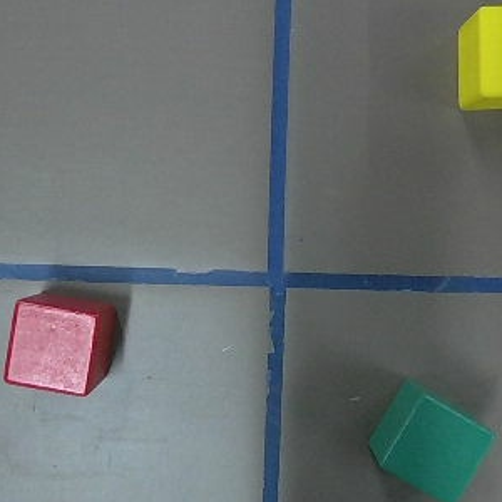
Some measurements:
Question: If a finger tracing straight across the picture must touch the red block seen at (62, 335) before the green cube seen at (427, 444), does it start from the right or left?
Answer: left

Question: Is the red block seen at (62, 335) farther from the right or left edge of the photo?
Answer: right

